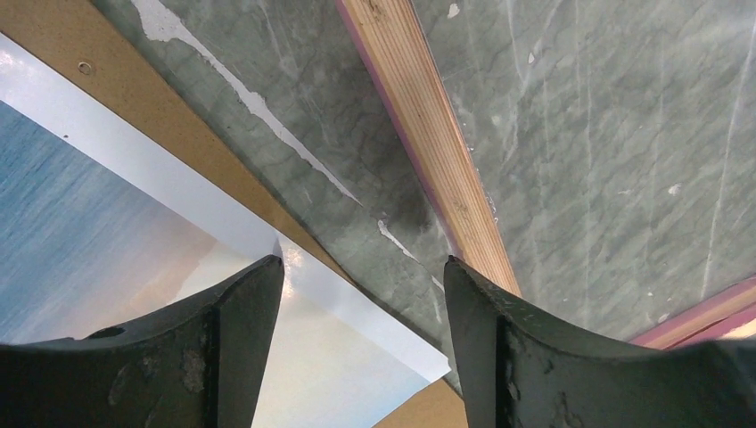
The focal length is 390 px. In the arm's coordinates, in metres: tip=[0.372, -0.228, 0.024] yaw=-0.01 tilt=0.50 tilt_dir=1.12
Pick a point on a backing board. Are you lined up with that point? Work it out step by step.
Backing board: at (62, 37)
Where the gripper would land: (355, 245)
Error right in the picture ≈ -0.081 m
Error up in the picture ≈ 0.078 m
Picture right, in the arm's axes = (cos(yaw), sin(yaw)) = (cos(-0.01), sin(-0.01)) = (1.000, -0.010)
Picture up, in the arm's axes = (-sin(yaw), cos(yaw)) = (0.010, 1.000)
Move = error right * picture right + error up * picture up = -0.081 * (1.000, -0.010) + 0.078 * (0.010, 1.000) = (-0.080, 0.079) m
New position = tip + move = (0.372, -0.228) + (-0.080, 0.079) = (0.292, -0.149) m
Length of the move = sqrt((-0.080)^2 + 0.079^2) = 0.112 m
Lined up (within 0.02 m)? 0.112 >= 0.02, so no
